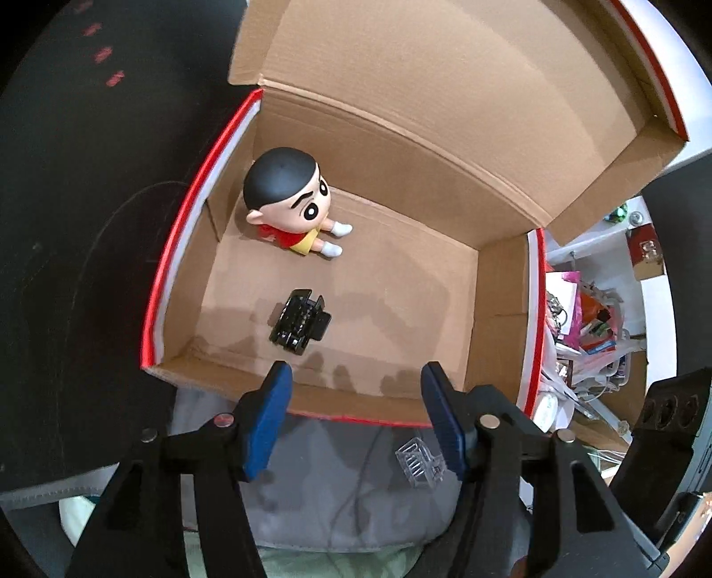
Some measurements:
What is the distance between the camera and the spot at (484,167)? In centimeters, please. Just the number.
20
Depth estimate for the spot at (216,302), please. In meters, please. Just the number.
0.22
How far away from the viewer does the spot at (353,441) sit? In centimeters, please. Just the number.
24
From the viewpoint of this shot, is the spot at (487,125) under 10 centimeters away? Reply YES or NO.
NO
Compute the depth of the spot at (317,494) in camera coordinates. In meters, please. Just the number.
0.21
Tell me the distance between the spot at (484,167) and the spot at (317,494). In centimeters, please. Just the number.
34
